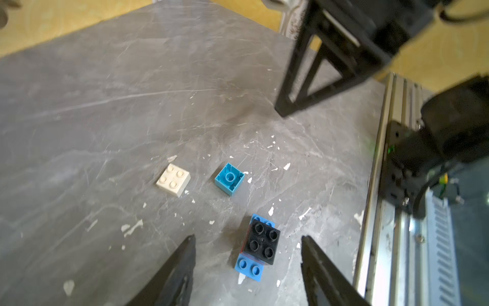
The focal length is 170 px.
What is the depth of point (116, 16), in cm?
47.6
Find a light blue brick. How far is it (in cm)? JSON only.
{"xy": [229, 179], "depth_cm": 25.3}
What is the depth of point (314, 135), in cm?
34.0
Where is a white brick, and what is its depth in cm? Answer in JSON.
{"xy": [172, 180], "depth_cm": 23.3}
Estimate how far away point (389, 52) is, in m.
0.09
